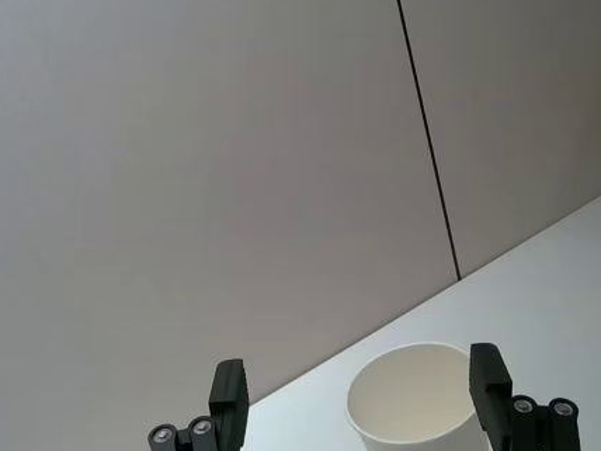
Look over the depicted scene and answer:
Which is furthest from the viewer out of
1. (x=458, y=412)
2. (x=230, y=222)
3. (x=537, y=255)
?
(x=537, y=255)

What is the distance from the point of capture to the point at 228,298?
20.26 inches

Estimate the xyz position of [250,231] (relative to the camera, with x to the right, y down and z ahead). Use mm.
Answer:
(-45, 5, 509)

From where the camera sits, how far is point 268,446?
0.493 m

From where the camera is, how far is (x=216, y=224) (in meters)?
0.493

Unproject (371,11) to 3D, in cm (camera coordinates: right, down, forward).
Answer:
(6.7, -20.2, 50.9)

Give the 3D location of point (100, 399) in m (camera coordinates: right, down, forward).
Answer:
(-0.167, 0.145, 0.483)

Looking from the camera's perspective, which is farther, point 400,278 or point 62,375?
point 400,278

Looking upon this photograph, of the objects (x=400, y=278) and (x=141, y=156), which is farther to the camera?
(x=400, y=278)

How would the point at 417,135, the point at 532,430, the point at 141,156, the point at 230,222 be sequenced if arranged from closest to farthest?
1. the point at 532,430
2. the point at 141,156
3. the point at 230,222
4. the point at 417,135

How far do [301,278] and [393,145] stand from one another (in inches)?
6.42

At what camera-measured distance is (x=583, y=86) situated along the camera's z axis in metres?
0.650

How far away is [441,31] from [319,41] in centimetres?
14.1

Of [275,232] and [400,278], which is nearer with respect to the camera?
[275,232]

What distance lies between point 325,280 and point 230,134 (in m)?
0.176

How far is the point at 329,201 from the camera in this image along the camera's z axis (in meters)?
0.538

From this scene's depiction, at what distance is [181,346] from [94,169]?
0.570 ft

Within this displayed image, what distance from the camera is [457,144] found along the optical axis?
0.590 metres

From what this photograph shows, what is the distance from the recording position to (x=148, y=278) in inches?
18.80

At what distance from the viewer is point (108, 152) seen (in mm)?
439

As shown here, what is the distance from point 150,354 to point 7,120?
0.731ft

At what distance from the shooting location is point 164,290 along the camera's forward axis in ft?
1.595

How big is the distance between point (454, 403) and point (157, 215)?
0.273m
